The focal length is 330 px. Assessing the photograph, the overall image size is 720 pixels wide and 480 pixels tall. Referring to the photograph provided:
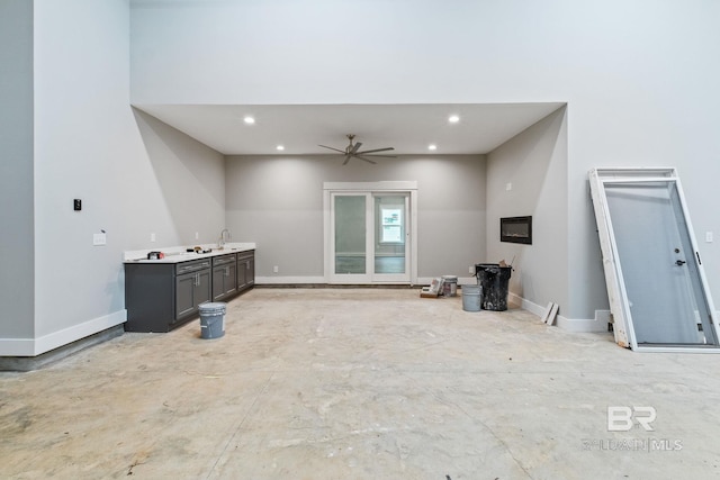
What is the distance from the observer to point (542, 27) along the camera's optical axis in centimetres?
412

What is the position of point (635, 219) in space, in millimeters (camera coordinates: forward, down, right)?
(3916, -238, 3226)

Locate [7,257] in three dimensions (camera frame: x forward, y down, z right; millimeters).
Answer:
(2979, 161, -3147)

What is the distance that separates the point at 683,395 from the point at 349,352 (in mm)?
2684

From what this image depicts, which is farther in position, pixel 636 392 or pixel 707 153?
pixel 707 153

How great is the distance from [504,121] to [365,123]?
2.03m

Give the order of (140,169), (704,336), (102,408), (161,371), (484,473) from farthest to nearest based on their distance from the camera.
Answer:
(140,169) → (704,336) → (161,371) → (102,408) → (484,473)

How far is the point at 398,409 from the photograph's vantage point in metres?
2.29

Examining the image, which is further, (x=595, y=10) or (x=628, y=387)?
(x=595, y=10)

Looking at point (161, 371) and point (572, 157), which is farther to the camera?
point (572, 157)

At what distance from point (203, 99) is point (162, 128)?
1142mm

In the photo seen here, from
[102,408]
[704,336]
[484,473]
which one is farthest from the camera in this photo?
[704,336]

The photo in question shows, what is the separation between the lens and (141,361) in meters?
3.19

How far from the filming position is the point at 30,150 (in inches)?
117

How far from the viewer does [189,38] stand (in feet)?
13.7

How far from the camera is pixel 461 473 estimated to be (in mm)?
1681

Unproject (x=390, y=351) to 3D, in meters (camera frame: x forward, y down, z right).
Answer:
(3.43, 1.14, 0.32)

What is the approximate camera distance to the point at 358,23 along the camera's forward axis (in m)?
4.17

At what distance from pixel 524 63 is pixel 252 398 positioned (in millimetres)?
4697

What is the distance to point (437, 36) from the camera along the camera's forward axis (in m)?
4.16

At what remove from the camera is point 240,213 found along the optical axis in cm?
718

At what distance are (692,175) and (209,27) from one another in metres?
6.24

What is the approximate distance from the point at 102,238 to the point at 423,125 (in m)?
4.43
